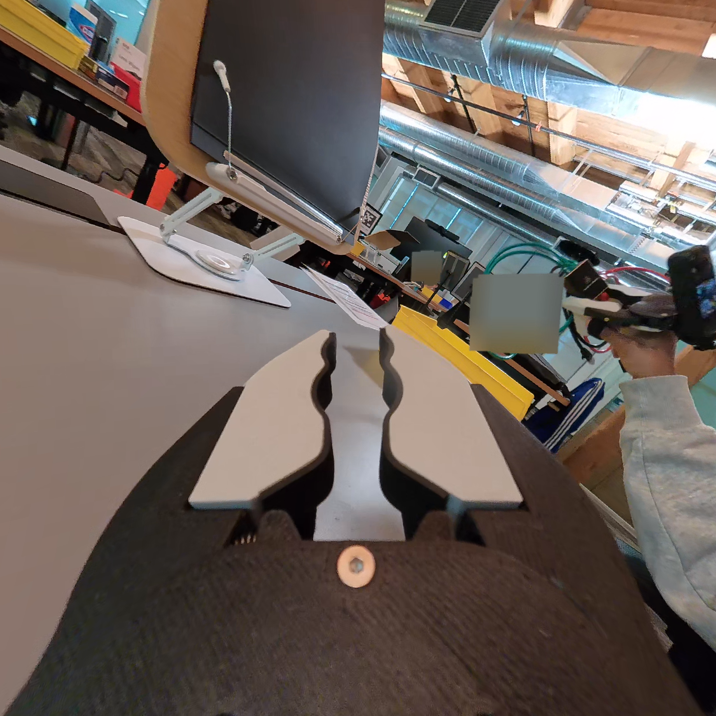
> Not the pixel distance, the real one: how far is pixel [656, 258] from pixel [681, 280]? No need to be exact. Reply in plain English.
Estimated: 5.4 meters.
> Compute the depth of pixel [69, 148] in camera coordinates. No need to be exact. Reply in plain English.
It's 2.4 meters away.
> is pixel [574, 25] further away than 6 meters from cam
(yes/no)
No.
> Depth check: is pixel [362, 24] in front of pixel [622, 643] from the camera's point of view? (yes/no)
No.
> Along the viewing direction, how far away is pixel [618, 97]? No need to be exact. Reply in plain English.
Pixel [618, 97] sits about 2.1 meters away.
> If you measured from the camera, would pixel [656, 258] or pixel [681, 280] be closer? Reply in plain English.
Pixel [681, 280] sits closer.
> Please give distance of pixel [618, 97] from pixel [622, 643]. No need to be exact. Reply in plain English.
roughly 3.3 meters
